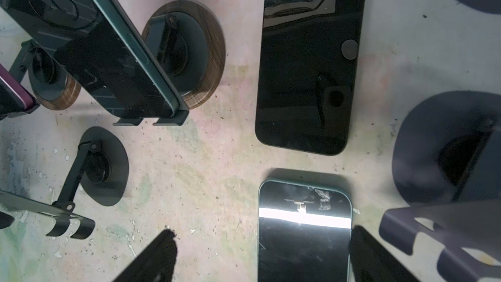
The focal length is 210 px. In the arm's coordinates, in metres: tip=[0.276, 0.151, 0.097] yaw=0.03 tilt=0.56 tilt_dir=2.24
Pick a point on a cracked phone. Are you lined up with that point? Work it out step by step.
Cracked phone: pixel (305, 214)
Where the gripper would land: (291, 183)
Gap right in the picture ≈ 0.010 m
Gap up in the picture ≈ -0.021 m
Picture right, in the arm's axes = (cos(yaw), sin(yaw)) = (cos(0.03), sin(0.03)) = (1.000, 0.030)
Picture up, in the arm's axes = (-sin(yaw), cos(yaw)) = (-0.030, 1.000)
Move = gap right × picture right + gap up × picture up = 0.010 × (1.000, 0.030) + (-0.021) × (-0.030, 1.000) = (0.011, -0.021) m
Target = tip + move = (0.276, 0.151) + (0.011, -0.021) = (0.287, 0.130) m
Distance to move = √(0.011² + (-0.021)²) = 0.024 m
Lined up (within 0.02 m)? 0.024 ≥ 0.02, so no
